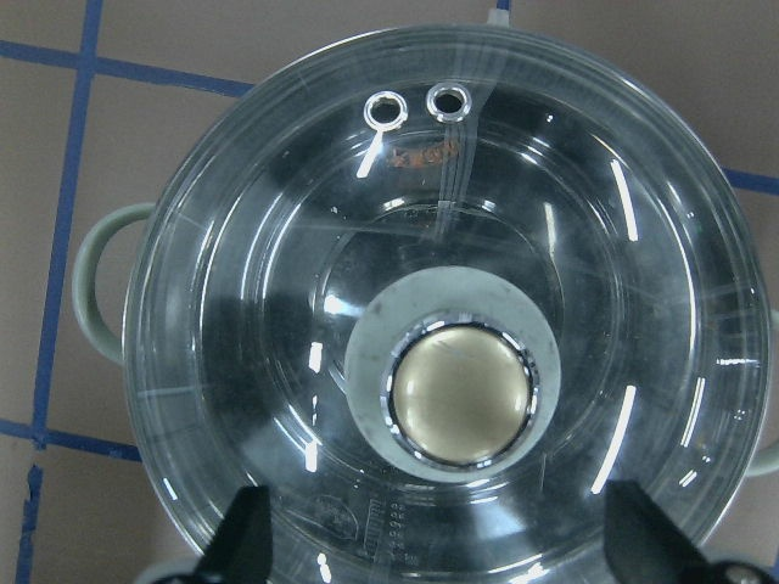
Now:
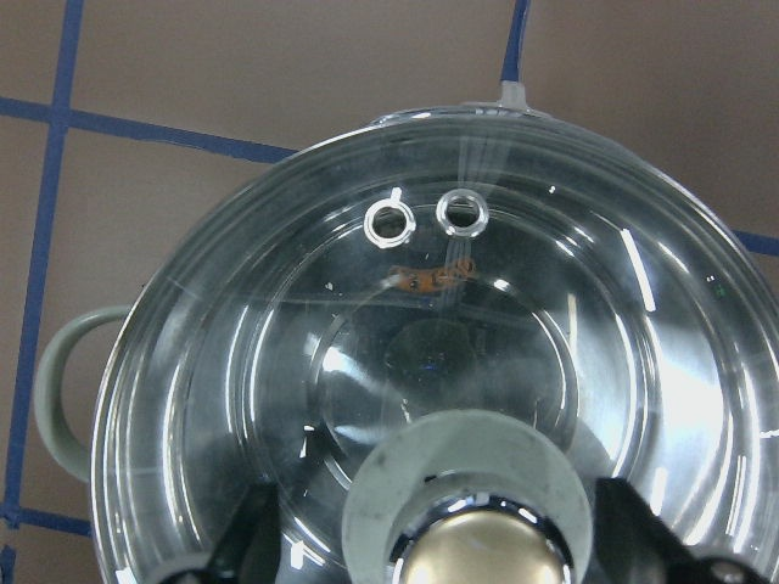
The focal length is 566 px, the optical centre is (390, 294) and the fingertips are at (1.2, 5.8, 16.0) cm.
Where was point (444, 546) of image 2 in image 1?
[430, 356]
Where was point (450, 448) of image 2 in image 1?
[437, 296]
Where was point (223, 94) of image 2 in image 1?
[238, 41]
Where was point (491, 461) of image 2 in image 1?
[472, 305]
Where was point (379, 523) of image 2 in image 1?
[376, 364]
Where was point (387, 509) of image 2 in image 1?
[383, 351]
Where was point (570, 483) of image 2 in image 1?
[541, 329]
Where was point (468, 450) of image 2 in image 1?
[452, 297]
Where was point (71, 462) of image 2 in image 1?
[104, 345]
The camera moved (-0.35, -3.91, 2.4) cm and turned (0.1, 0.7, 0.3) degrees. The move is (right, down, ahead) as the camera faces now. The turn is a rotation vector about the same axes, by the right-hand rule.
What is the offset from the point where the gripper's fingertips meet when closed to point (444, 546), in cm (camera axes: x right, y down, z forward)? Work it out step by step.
Same point in image 1: (430, 356)
Lens distortion: small
Corrected for the turn = (430, 356) rotated by (-0.1, -0.7, -0.3) degrees = (423, 357)
Shift in y = 357 − 546 = -189 px
Pixels from centre = 357 − 294 = 63 px
Depth = (focal length × move down − pixels from centre × move ahead) ÷ shift = (566 × (-3.91) − 63 × 2.4) ÷ (-189) = (-2213.06 − 151.2) ÷ (-189) = -2364.26 ÷ (-189) = 12.5 cm
Right of the camera = (x − centre x) × depth ÷ focal length = (444 − 390) × 12.5 ÷ 566 = 1.2 cm
Down from the camera = (y − centre y) × depth ÷ focal length = (546 − 294) × 12.5 ÷ 566 = 5.6 cm
From the fingertips = (right, down, depth) − fingertips = (1.2, 5.6, 12.5) − (1.2, 5.8, 16.0) = (0.0, -0.2, -3.5) cm
Is that point where the fingertips would close? maybe
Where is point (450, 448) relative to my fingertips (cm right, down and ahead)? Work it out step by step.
Same point in image 1: (437, 296)
Lens distortion: small
Corrected for the turn = (437, 296) rotated by (-0.1, -0.7, -0.3) degrees = (430, 297)
Shift in y = 297 − 448 = -151 px
Pixels from centre = 297 − 294 = 3 px
Depth = (focal length × move down − pixels from centre × move ahead) ÷ shift = (566 × (-3.91) − 3 × 2.4) ÷ (-151) = (-2213.06 − 7.2) ÷ (-151) = -2220.26 ÷ (-151) = 14.7 cm
Right of the camera = (x − centre x) × depth ÷ focal length = (450 − 390) × 14.7 ÷ 566 = 1.6 cm
Down from the camera = (y − centre y) × depth ÷ focal length = (448 − 294) × 14.7 ÷ 566 = 4.0 cm
From the fingertips = (right, down, depth) − fingertips = (1.6, 4.0, 14.7) − (1.2, 5.8, 16.0) = (0.4, -1.8, -1.3) cm
Is that point where the fingertips would close? no
